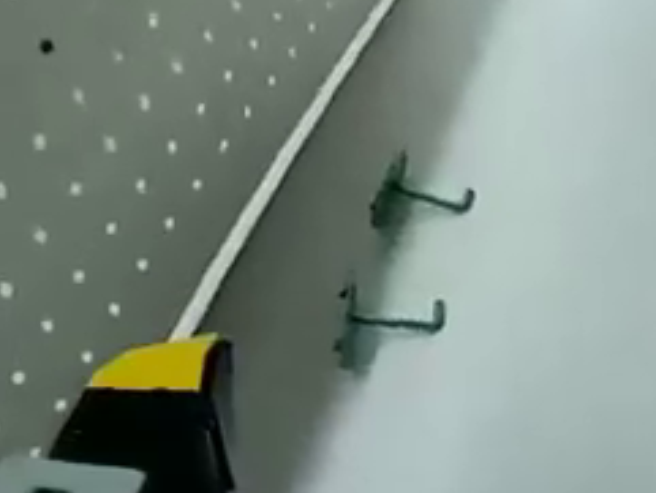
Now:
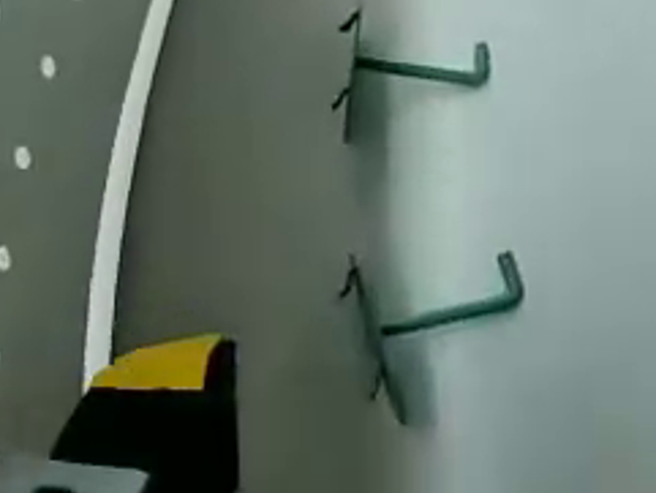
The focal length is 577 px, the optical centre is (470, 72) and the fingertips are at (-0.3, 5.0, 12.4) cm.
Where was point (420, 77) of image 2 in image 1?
[430, 202]
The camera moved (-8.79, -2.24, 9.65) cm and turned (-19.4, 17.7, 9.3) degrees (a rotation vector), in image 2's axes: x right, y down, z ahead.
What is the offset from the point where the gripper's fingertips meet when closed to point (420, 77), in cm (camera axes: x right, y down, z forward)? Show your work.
Match in image 1: (430, 202)
Lens distortion: small
Without the rotation = (430, 202) rotated by (19.4, -17.7, -9.3) degrees = (250, 26)
Shift in x = 250 - 420 = -170 px
Pixels from centre = 250 - 470 = -220 px
Depth = (focal length * move right - pixels from centre * move ahead) / shift = (577 * (-8.79) - (-220) * 9.65) / (-170) = (-5071.83 - (-2123)) / (-170) = -2948.83 / (-170) = 17.3 cm
Right of the camera = (x - centre x) * depth / focal length = (420 - 470) * 17.3 / 577 = -1.5 cm
Down from the camera = (y - centre y) * depth / focal length = (77 - 72) * 17.3 / 577 = 0.1 cm
Offset = (right, down, depth) - fingertips = (-1.5, 0.1, 17.3) - (-0.3, 5.0, 12.4) = (-1.2, -4.9, 4.9) cm
Would the fingertips close on that exact spot? no
